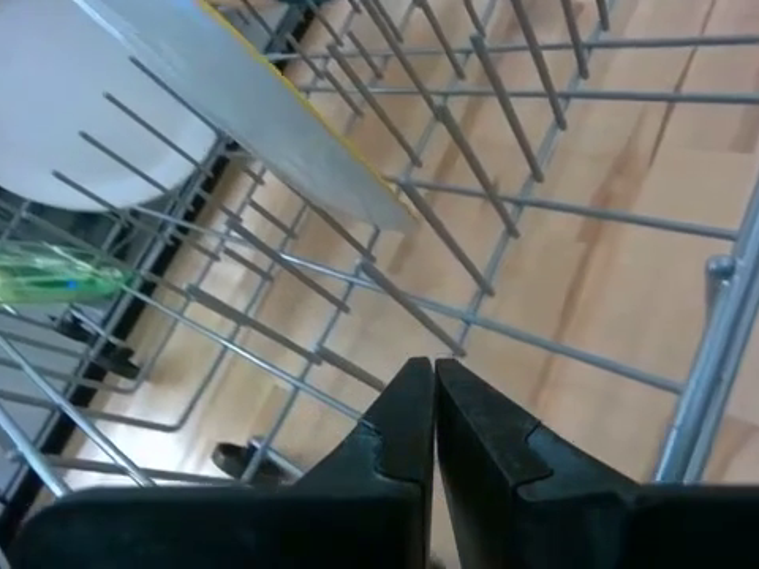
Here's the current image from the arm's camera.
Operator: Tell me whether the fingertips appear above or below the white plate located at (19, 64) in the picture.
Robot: Below
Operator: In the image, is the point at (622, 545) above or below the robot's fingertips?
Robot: Below
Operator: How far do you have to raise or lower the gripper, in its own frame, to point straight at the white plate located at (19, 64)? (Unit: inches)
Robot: Up by 3.3 inches
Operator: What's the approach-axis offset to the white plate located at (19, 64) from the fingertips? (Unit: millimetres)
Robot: 295 millimetres
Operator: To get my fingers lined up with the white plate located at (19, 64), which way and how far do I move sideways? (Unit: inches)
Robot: Left by 10.7 inches
